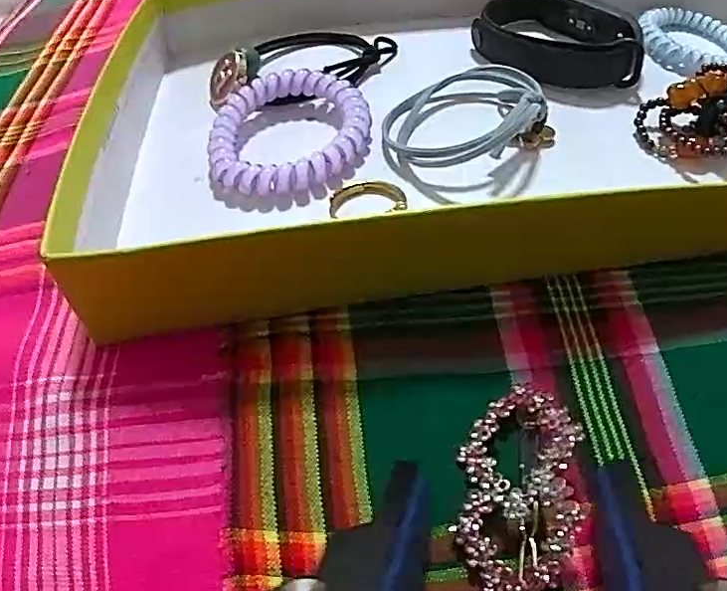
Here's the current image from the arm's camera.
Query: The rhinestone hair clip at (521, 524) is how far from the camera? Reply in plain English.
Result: About 112 millimetres from the camera.
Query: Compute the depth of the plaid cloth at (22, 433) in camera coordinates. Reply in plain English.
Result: The camera is 141 millimetres from the plaid cloth at (22, 433).
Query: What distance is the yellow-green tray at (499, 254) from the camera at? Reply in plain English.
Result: I'd estimate 143 millimetres.
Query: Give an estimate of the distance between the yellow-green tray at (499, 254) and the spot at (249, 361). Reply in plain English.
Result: Close to 66 millimetres.
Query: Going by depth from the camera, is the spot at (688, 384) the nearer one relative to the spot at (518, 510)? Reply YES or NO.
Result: NO.
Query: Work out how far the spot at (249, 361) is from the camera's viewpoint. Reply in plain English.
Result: That's 148 millimetres.
